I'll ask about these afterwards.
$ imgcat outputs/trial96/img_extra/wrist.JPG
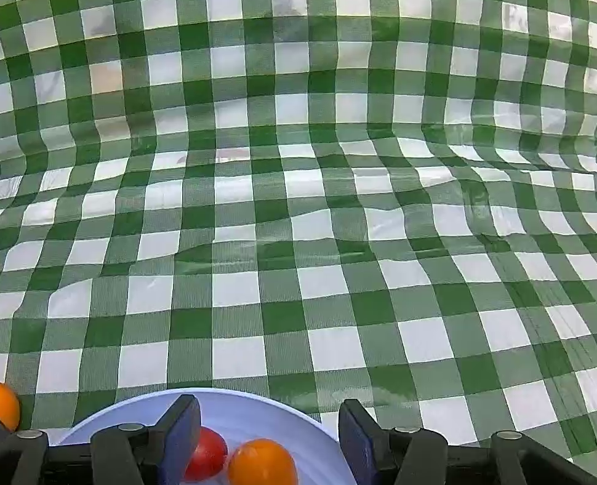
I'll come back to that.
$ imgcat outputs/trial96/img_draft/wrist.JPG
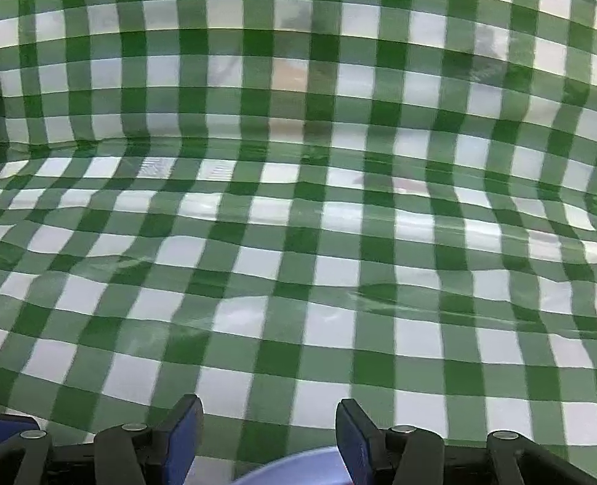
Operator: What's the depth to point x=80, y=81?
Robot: Approximately 425 mm.
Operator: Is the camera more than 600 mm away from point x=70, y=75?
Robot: no
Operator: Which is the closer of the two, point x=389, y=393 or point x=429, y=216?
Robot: Point x=389, y=393 sits closer.
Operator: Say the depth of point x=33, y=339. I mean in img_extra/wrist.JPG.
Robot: The camera is 284 mm from point x=33, y=339.
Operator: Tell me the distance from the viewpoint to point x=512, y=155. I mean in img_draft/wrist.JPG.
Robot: 432 mm or so.
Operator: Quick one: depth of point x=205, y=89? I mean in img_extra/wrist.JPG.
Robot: I'd estimate 440 mm.
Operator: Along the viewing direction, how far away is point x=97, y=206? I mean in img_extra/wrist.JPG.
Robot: Somewhere near 392 mm.
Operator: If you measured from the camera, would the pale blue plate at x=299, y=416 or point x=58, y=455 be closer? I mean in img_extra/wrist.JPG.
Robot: Should be point x=58, y=455.
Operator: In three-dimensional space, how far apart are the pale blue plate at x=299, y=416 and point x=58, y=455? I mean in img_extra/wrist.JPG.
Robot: Around 162 mm, point to point.
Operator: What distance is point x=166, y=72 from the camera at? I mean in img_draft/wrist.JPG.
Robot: Estimated at 422 mm.
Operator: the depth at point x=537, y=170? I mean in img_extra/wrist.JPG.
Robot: The depth is 436 mm.
